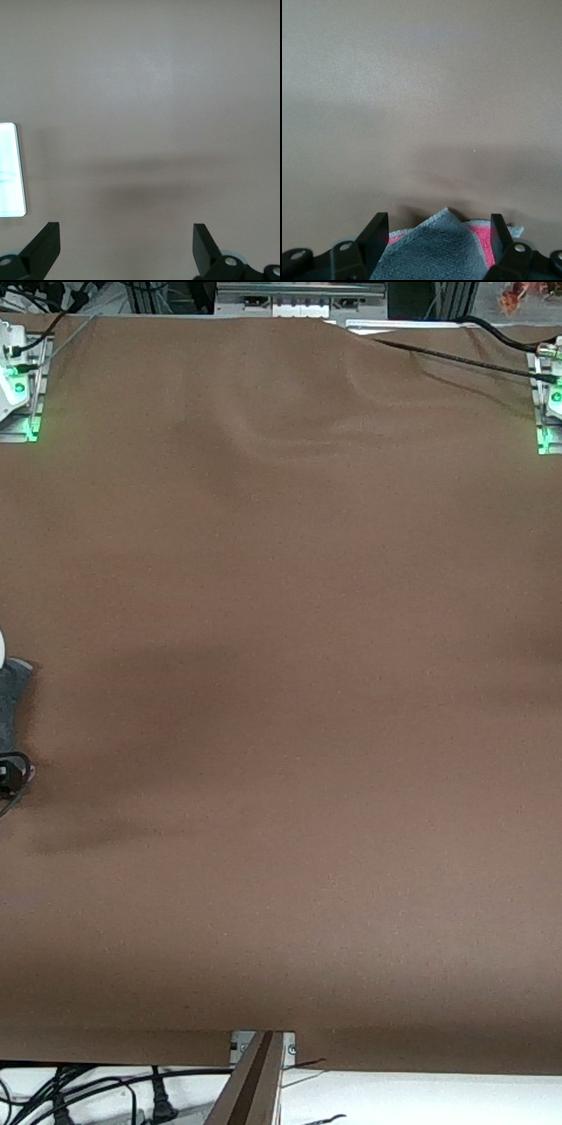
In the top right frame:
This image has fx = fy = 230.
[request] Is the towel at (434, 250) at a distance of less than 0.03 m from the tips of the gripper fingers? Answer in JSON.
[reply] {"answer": true}
